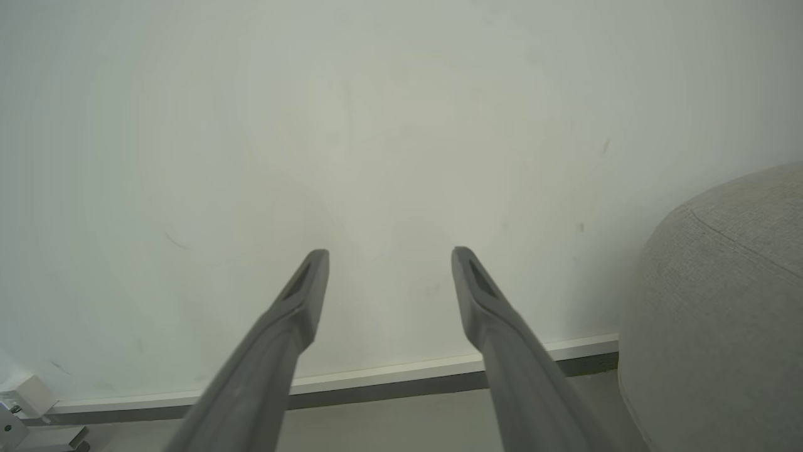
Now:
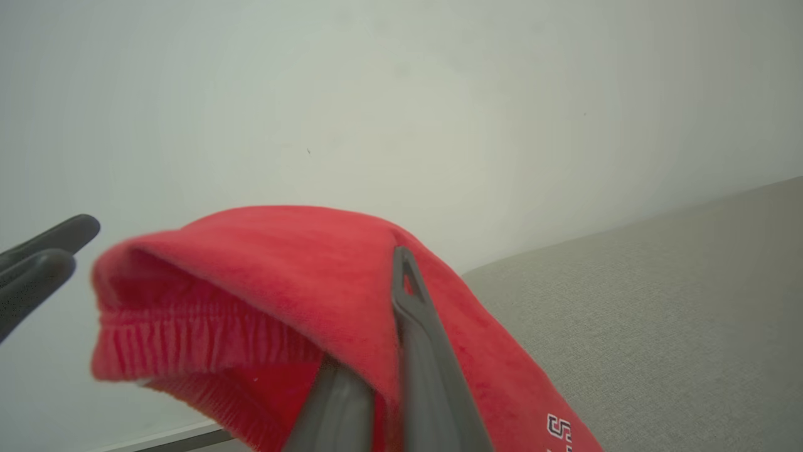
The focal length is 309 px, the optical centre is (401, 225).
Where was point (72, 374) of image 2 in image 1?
[120, 320]
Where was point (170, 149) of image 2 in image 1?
out of view
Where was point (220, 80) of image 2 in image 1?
out of view
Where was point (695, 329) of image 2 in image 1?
out of view
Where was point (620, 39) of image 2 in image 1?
out of view
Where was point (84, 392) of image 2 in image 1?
[136, 342]
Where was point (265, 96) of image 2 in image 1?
out of view
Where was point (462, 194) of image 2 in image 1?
[701, 23]
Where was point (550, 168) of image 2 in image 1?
out of view
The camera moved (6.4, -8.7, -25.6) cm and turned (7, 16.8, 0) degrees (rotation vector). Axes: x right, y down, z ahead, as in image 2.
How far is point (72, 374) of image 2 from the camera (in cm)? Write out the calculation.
Same point in image 1: (120, 320)
Lens distortion: too large to triangulate
Depth: about 57.1 cm
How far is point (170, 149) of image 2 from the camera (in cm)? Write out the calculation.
Same point in image 1: out of view, so can't triangulate
Depth: about 49.5 cm
